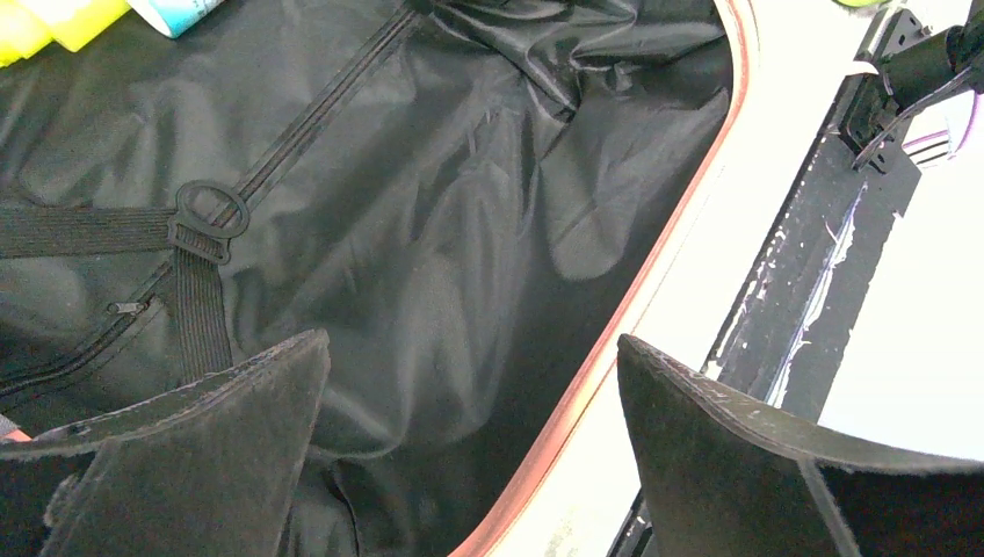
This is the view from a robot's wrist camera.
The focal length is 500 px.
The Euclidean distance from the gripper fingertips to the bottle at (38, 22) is 29 centimetres.
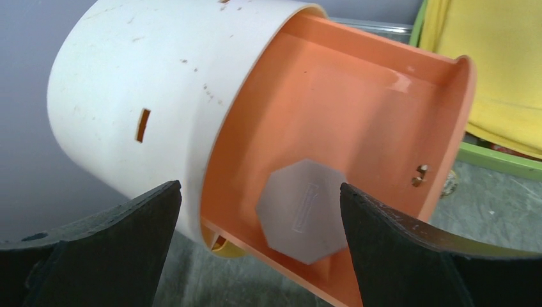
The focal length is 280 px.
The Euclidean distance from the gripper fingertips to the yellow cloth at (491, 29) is 35 centimetres.
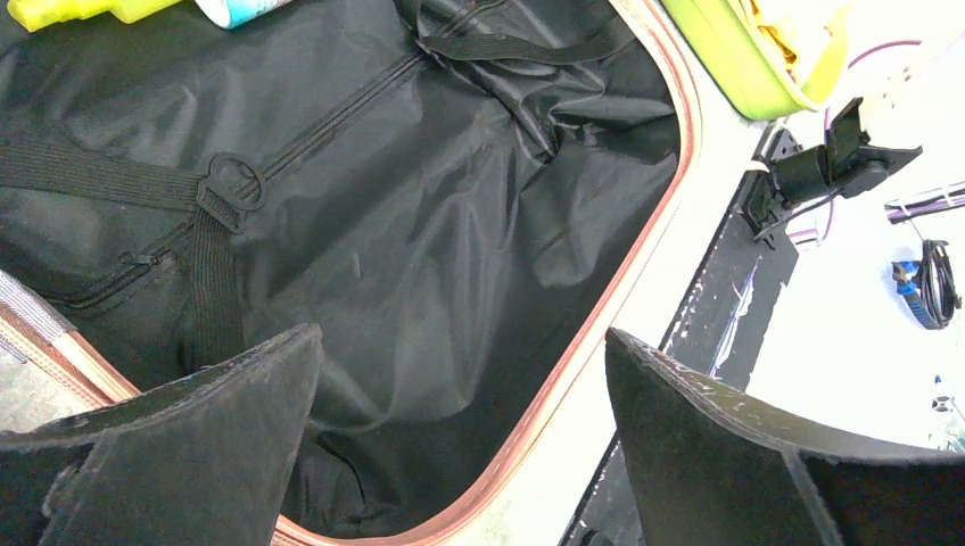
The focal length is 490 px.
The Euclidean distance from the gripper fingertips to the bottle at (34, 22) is 29 centimetres.
